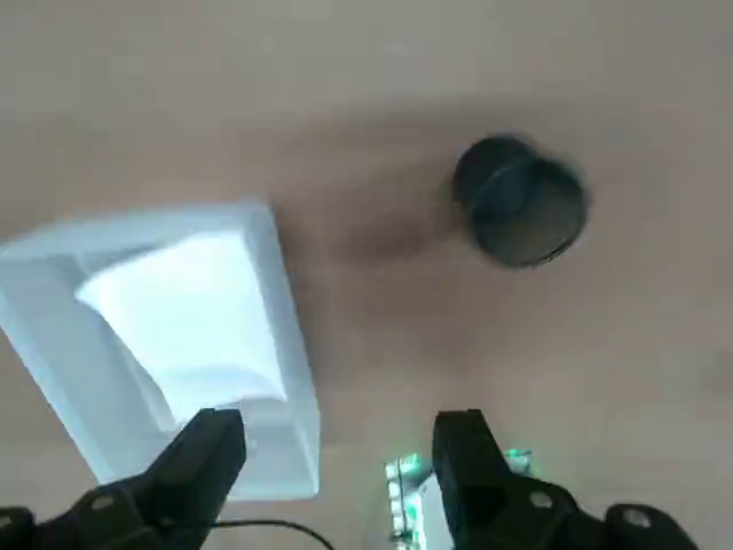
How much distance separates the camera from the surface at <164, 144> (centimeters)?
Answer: 40.4 cm.
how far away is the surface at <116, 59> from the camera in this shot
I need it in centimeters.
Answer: Its depth is about 37.0 cm.
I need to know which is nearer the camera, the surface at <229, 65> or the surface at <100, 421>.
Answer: the surface at <229, 65>
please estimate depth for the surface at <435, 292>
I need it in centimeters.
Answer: Roughly 47.4 cm from the viewpoint.
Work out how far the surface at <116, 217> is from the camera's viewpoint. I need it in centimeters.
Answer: 43.2 cm from the camera.
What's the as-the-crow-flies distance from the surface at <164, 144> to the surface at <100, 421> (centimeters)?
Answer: Roughly 31.4 cm in a straight line.
